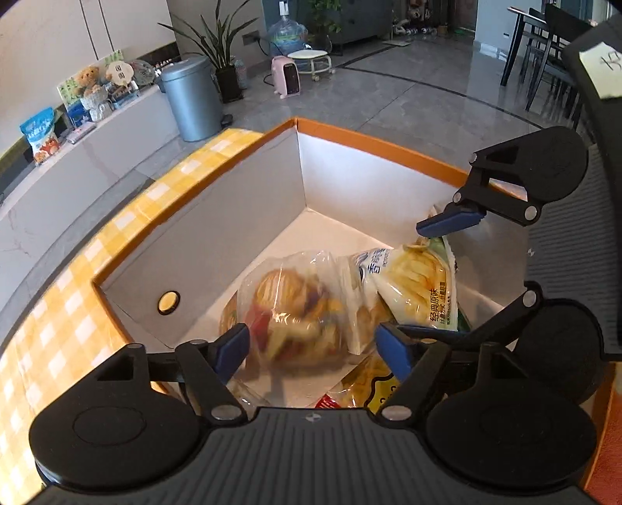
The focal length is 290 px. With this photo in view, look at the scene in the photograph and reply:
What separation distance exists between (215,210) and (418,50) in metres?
3.032

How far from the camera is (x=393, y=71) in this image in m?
1.685

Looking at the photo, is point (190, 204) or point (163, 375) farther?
point (190, 204)

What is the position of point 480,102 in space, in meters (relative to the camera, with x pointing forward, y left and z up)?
(1.392, -1.052, 0.992)

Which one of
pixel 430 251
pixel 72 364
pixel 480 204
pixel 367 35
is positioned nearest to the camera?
pixel 480 204

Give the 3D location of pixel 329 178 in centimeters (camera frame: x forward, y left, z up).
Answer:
(26.9, -1.7, 7.9)

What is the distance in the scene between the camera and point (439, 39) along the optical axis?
2.676m

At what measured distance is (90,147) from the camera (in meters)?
0.937

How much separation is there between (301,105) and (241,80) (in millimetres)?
520

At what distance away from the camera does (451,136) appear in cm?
113.1

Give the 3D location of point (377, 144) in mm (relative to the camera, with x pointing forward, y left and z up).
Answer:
(212, -51, 92)

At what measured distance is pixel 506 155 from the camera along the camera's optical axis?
4.65 inches

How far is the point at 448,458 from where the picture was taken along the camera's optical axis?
0.139 ft

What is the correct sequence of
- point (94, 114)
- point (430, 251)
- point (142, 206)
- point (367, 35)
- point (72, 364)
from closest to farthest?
point (430, 251) < point (72, 364) < point (142, 206) < point (94, 114) < point (367, 35)

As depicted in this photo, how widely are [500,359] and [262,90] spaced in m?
1.891

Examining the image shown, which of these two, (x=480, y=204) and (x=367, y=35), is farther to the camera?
(x=367, y=35)

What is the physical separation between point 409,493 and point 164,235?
0.656 ft

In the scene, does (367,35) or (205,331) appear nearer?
(205,331)

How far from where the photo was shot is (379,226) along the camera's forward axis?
272 mm

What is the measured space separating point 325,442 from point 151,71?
1.717 meters

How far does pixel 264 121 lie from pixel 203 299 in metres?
1.288

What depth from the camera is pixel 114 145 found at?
1.041 metres

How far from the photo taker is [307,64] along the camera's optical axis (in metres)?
1.534
